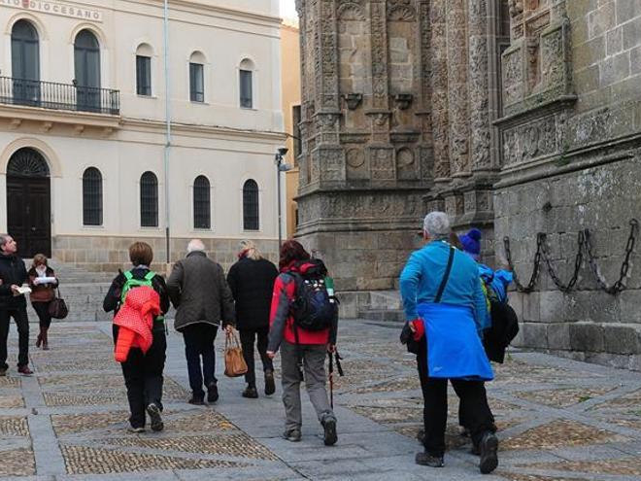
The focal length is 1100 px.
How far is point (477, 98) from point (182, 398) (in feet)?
32.0

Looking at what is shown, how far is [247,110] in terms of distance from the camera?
143ft

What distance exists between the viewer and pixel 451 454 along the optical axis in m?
7.86

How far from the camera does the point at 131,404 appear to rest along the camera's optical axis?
29.9 feet

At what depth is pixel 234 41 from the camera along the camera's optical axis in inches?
1707

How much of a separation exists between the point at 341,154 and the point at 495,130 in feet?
16.6

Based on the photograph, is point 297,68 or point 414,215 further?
point 297,68

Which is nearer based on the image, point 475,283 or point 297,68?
point 475,283

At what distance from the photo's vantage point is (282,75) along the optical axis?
50165mm

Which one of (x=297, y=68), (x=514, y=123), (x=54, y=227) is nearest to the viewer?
(x=514, y=123)

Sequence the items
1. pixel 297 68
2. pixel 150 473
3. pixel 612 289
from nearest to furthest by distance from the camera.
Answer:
pixel 150 473 → pixel 612 289 → pixel 297 68

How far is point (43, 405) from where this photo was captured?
34.9 ft

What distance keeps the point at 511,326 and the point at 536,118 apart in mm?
6841

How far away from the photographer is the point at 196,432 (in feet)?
29.4

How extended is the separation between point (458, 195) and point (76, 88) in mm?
21709

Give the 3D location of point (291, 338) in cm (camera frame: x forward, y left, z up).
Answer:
(867, 23, -77)

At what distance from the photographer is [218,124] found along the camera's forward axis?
1675 inches

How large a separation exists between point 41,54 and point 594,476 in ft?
111

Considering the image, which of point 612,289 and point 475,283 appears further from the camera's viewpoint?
point 612,289

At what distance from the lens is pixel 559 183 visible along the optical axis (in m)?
13.7

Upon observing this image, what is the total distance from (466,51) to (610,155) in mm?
8161

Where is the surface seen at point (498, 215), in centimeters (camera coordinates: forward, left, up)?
(1532, -248, 35)

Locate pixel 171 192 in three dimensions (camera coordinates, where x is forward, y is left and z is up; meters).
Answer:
(40.94, 5.57, 1.78)
